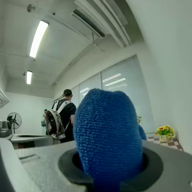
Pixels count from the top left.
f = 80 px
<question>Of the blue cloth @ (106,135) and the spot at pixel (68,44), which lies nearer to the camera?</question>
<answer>the blue cloth @ (106,135)</answer>
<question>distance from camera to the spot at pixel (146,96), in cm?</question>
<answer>118.8 centimeters</answer>
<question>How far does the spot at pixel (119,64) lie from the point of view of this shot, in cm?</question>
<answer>175.6 centimeters</answer>
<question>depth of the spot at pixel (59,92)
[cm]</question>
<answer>420.9 centimeters</answer>
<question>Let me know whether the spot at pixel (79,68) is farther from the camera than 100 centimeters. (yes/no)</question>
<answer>yes</answer>
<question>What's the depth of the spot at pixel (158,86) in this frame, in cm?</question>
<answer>102.6 centimeters</answer>
